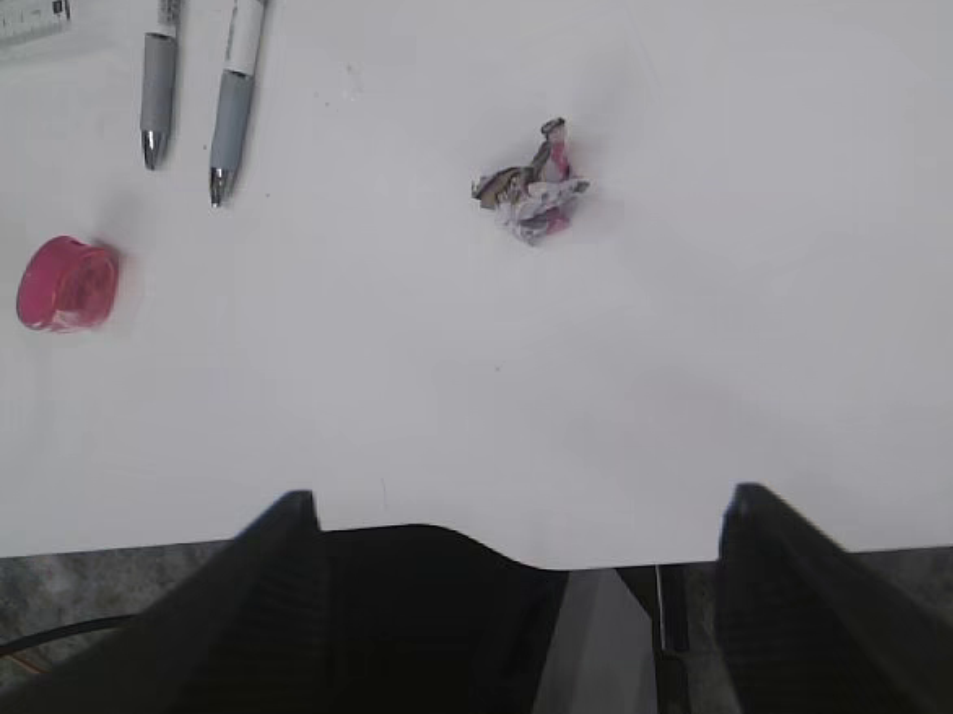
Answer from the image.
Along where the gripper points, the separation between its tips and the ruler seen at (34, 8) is 278 mm.
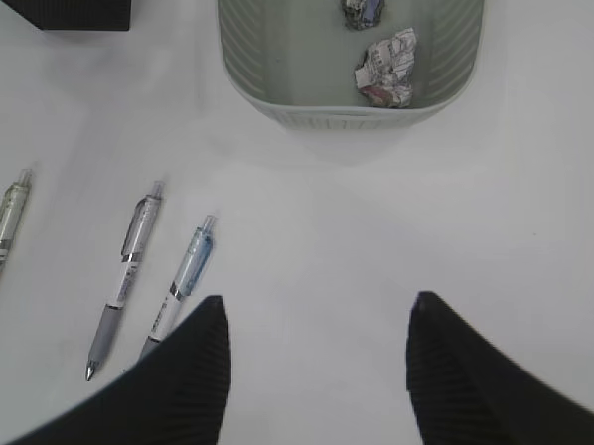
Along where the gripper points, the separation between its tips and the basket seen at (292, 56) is 290 mm.
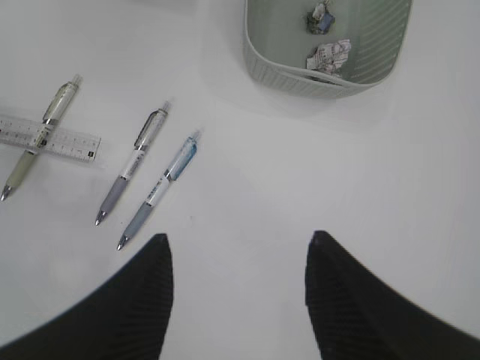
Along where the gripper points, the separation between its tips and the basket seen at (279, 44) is 355 mm.
